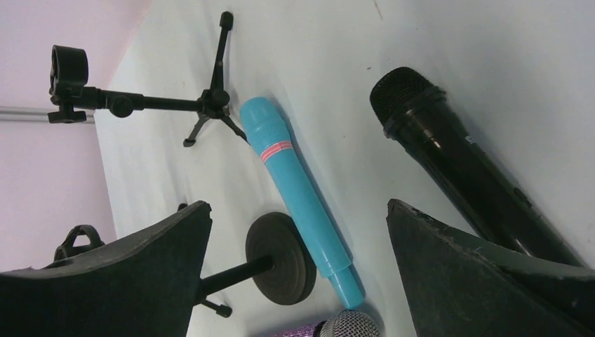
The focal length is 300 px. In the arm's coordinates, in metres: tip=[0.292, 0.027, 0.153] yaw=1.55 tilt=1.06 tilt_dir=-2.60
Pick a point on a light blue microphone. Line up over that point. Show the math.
Light blue microphone: pixel (265, 128)
Where the gripper would land: (415, 183)
Offset right in the image: about -0.142 m
Offset up in the image: about 0.050 m
Image right, in the arm's axes = (cos(yaw), sin(yaw)) = (cos(1.55), sin(1.55)) = (0.021, 1.000)
Image up, in the arm's axes = (-sin(yaw), cos(yaw)) = (-1.000, 0.021)
Move = offset right * image right + offset up * image up = -0.142 * (0.021, 1.000) + 0.050 * (-1.000, 0.021) = (-0.053, -0.141) m
New position = tip + move = (0.292, 0.027) + (-0.053, -0.141) = (0.239, -0.114) m
Length of the move = sqrt((-0.053)^2 + (-0.141)^2) = 0.151 m
Lined up before moving (within 0.02 m)? 0.151 >= 0.02, so no
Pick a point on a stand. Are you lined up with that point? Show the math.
Stand: pixel (73, 95)
Where the gripper would land: (415, 183)
Offset right in the image: about -0.232 m
Offset up in the image: about 0.076 m
Image right, in the arm's axes = (cos(yaw), sin(yaw)) = (cos(1.55), sin(1.55)) = (0.021, 1.000)
Image up, in the arm's axes = (-sin(yaw), cos(yaw)) = (-1.000, 0.021)
Move = offset right * image right + offset up * image up = -0.232 * (0.021, 1.000) + 0.076 * (-1.000, 0.021) = (-0.081, -0.230) m
New position = tip + move = (0.292, 0.027) + (-0.081, -0.230) = (0.211, -0.203) m
Length of the move = sqrt((-0.081)^2 + (-0.230)^2) = 0.244 m
Lined up (within 0.02 m)? 0.244 >= 0.02, so no
